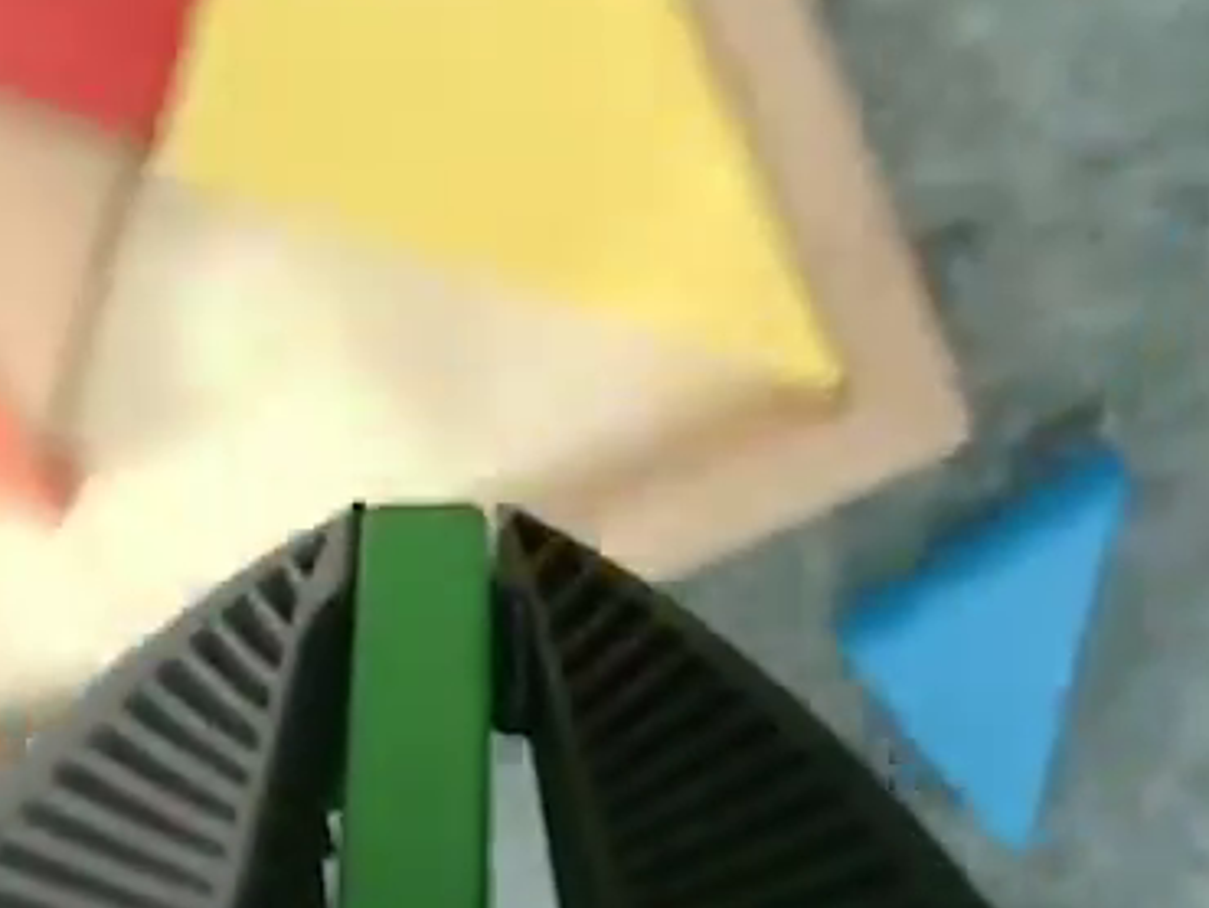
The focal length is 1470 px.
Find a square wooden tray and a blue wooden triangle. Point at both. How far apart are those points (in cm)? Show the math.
Square wooden tray: at (890, 377), depth ≈ 15.1 cm
Blue wooden triangle: at (991, 618), depth ≈ 16.1 cm
Offset across the image ≈ 2.9 cm
Depth offset = 16.1 - 15.1 = 1.0 cm
Total distance = sqrt(offset across the image^2 + depth offset^2) = sqrt(2.9^2 + 1.0^2) = 3.1 cm
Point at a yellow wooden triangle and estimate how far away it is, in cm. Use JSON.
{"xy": [468, 47], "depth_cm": 13.8}
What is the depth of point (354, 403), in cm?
15.9
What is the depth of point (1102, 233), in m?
0.153
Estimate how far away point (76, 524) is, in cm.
16.5
